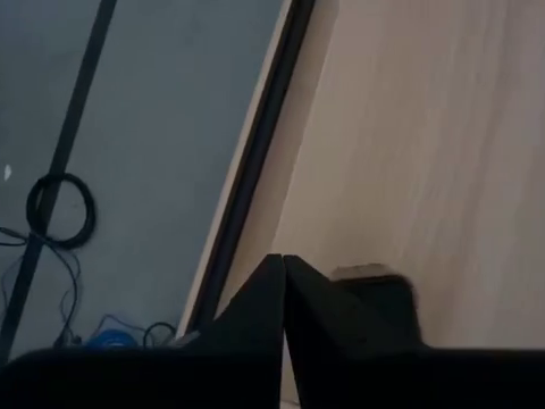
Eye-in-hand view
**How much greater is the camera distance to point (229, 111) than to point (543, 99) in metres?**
1.044m.

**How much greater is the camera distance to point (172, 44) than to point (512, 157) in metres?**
1.118m.

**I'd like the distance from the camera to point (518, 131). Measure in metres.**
0.200m.

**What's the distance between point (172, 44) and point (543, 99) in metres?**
1.336m.

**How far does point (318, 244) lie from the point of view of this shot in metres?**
0.211m.

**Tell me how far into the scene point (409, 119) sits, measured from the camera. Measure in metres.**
0.210m.

